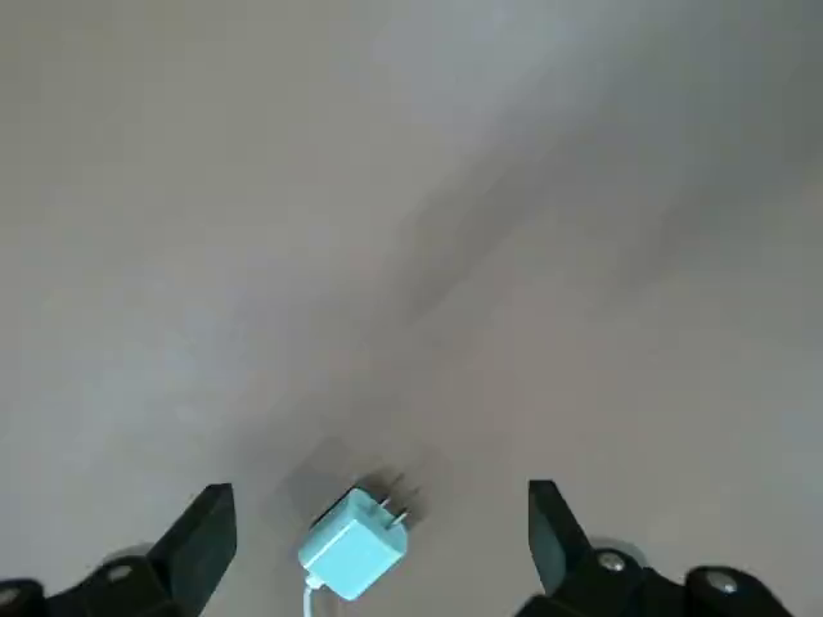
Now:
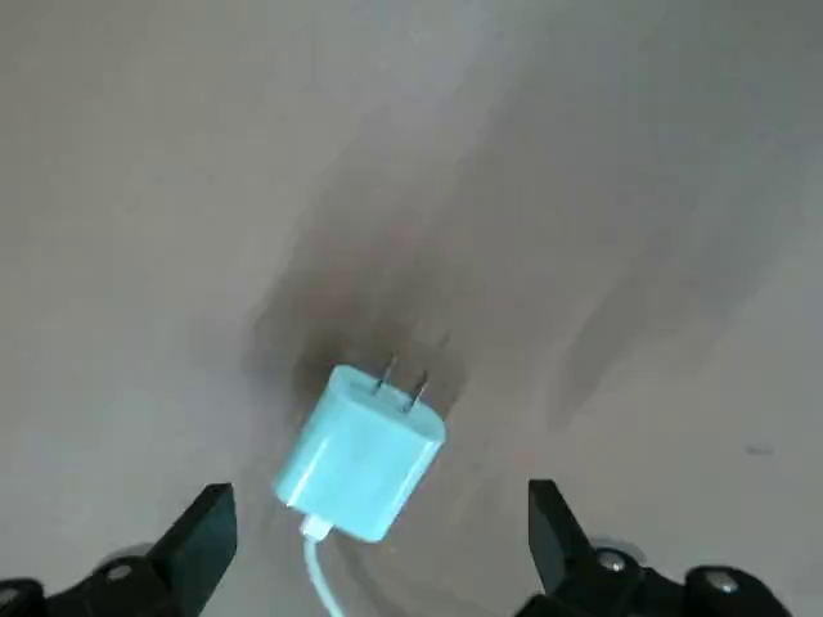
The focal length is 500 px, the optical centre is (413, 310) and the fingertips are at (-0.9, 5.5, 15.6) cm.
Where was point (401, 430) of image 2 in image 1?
[379, 542]
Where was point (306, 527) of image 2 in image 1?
[308, 579]
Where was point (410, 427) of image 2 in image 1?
[386, 541]
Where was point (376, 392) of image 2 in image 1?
[371, 513]
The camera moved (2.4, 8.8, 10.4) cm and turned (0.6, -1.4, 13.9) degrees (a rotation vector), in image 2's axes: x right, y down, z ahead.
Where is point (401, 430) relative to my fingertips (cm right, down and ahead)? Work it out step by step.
Same point in image 1: (379, 542)
Lens distortion: small
With the camera's turn undone = (379, 542) rotated by (-0.6, 1.4, -13.9) degrees = (449, 548)
Shift in y = 548 - 430 = 118 px
Pixels from centre = 548 - 310 = 238 px
Depth = (focal length * move down - pixels from centre * move ahead) / shift = (500 * 8.8 - 238 * 10.4) / 118 = (4400 - 2475.2) / 118 = 1924.8 / 118 = 16.3 cm
Right of the camera = (x - centre x) * depth / focal length = (401 - 413) * 16.3 / 500 = -0.4 cm
Down from the camera = (y - centre y) * depth / focal length = (430 - 310) * 16.3 / 500 = 3.9 cm
Offset = (right, down, depth) - fingertips = (-0.4, 3.9, 16.3) - (-0.9, 5.5, 15.6) = (0.5, -1.6, 0.7) cm
Between the fingers? maybe
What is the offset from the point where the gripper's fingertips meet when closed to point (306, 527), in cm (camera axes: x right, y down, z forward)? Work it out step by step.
Same point in image 1: (308, 579)
Lens distortion: small
With the camera's turn undone = (308, 579) rotated by (-0.6, 1.4, -13.9) degrees = (388, 601)
Shift in x = 388 - 306 = 82 px
Pixels from centre = 388 - 413 = -25 px
Depth = (focal length * move right - pixels from centre * move ahead) / shift = (500 * 2.4 - (-25) * 10.4) / 82 = (1200 - (-260)) / 82 = 1460 / 82 = 17.8 cm
Right of the camera = (x - centre x) * depth / focal length = (306 - 413) * 17.8 / 500 = -3.8 cm
Down from the camera = (y - centre y) * depth / focal length = (527 - 310) * 17.8 / 500 = 7.7 cm
Offset = (right, down, depth) - fingertips = (-3.8, 7.7, 17.8) - (-0.9, 5.5, 15.6) = (-2.9, 2.2, 2.2) cm
Between the fingers? no
